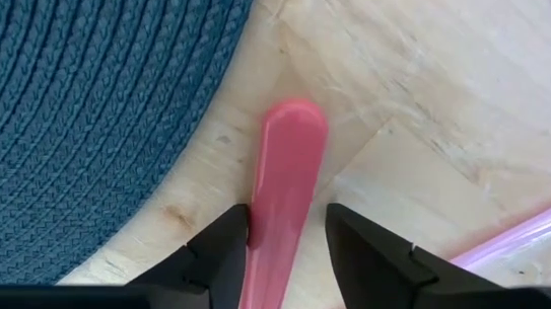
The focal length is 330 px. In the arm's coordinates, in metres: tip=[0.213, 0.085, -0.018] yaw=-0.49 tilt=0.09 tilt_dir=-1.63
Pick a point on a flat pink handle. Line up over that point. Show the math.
Flat pink handle: at (290, 149)
Where the gripper would land: (284, 217)
Offset right in the picture ≈ -0.001 m
Offset up in the picture ≈ 0.028 m
Picture right, in the arm's axes = (cos(yaw), sin(yaw)) = (cos(-0.49), sin(-0.49)) = (0.882, -0.471)
Picture up, in the arm's axes = (-sin(yaw), cos(yaw)) = (0.471, 0.882)
Move = offset right × picture right + offset up × picture up = -0.001 × (0.882, -0.471) + 0.028 × (0.471, 0.882) = (0.012, 0.025) m
Goal = tip + move = (0.213, 0.085) + (0.012, 0.025) = (0.225, 0.110) m
Length of the move = √(0.012² + 0.025²) = 0.028 m
Lined up before the move (within 0.02 m)? 0.028 ≥ 0.02, so no
